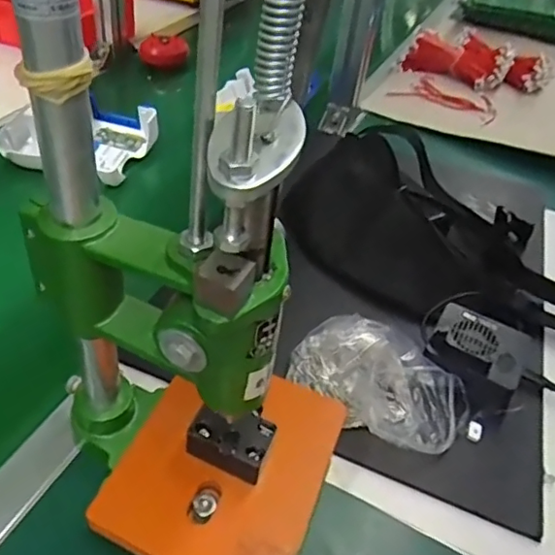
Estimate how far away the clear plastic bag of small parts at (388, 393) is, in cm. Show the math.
Opposite edges: (310, 331), (449, 449)
Physical span ≈ 15.6 cm
Apparent span = √((449 − 310)² + (449 − 331)²) = 182 px
Focal length ≈ 560 px
Depth = focal length × physical span / apparent span = 560 × 15.6 / 182 = 48.0 cm
